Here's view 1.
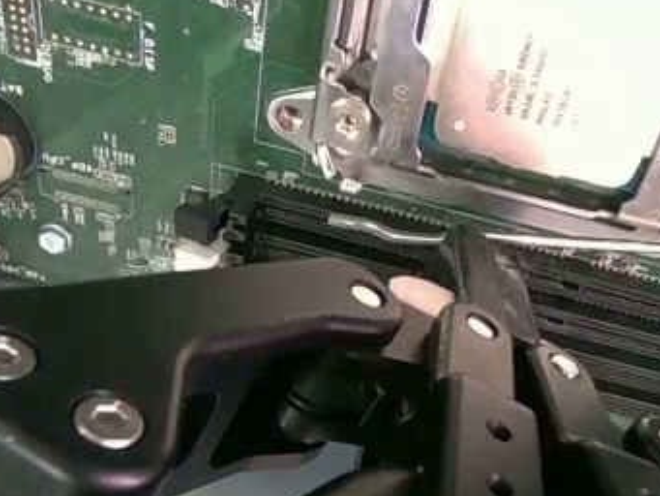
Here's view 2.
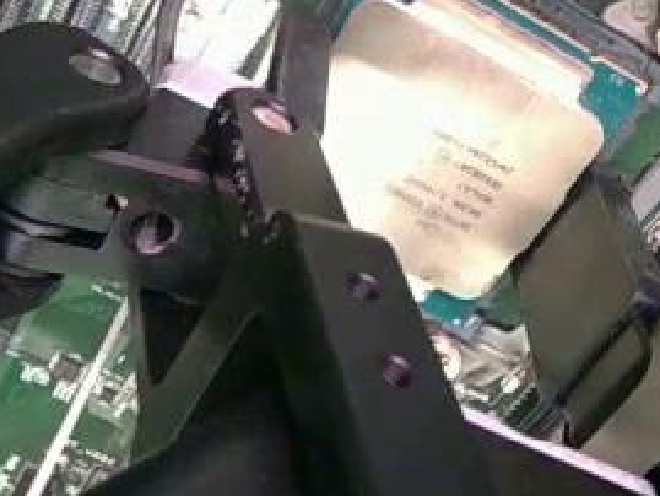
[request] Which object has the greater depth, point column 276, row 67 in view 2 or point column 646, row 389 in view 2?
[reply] point column 276, row 67 in view 2
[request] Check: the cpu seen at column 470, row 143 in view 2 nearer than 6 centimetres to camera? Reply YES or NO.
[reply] NO
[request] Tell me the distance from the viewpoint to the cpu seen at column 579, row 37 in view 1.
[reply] ~12.8 centimetres
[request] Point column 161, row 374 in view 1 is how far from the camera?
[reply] ~7.9 centimetres
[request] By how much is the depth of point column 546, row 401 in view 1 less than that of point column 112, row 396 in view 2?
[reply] 8.7 centimetres
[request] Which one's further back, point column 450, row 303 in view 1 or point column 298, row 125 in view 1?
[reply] point column 298, row 125 in view 1
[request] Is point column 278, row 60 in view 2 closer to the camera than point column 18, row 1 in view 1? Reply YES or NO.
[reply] YES
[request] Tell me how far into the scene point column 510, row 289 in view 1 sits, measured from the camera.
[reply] ~13.4 centimetres
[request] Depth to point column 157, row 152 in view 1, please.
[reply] ~17.2 centimetres
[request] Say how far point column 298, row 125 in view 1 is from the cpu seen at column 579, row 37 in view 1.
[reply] ~5.9 centimetres
